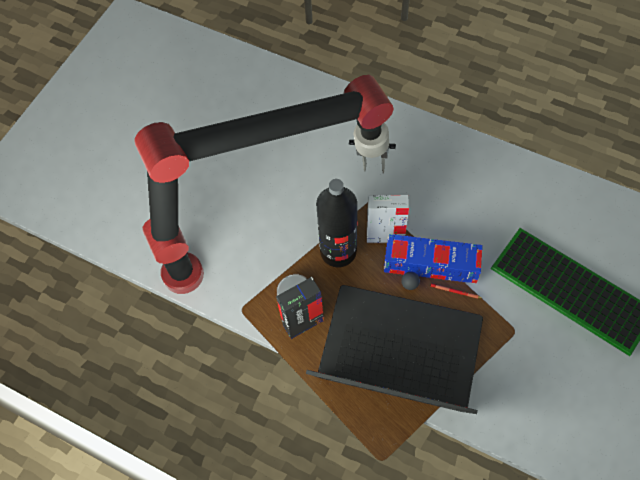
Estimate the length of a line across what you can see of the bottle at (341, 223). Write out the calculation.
Real size: about 8.2 cm
Edges: (318, 223), (356, 223)
Size in the image = 356 - 318 = 38 px
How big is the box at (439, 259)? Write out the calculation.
Real size: about 21.4 cm
Edges: (386, 253), (480, 264)
Size in the image = sqrt((480 - 386)^2 + (264 - 253)^2) = 95 px
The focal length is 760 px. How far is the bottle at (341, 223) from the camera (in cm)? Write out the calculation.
Distance from the camera = focal length * real size / size in the image = 760 * 8.2 / 38 = 164.0 cm
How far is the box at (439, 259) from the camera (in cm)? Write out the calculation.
Distance from the camera = focal length * real size / size in the image = 760 * 21.4 / 95 = 171.2 cm
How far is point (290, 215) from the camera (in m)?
1.87
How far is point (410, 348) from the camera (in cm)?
168.9
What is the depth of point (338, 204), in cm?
156.4
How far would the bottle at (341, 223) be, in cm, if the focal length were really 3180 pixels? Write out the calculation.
Distance from the camera = focal length * real size / size in the image = 3180 * 8.2 / 38 = 686.2 cm
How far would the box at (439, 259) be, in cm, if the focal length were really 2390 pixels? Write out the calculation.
Distance from the camera = focal length * real size / size in the image = 2390 * 21.4 / 95 = 538.4 cm
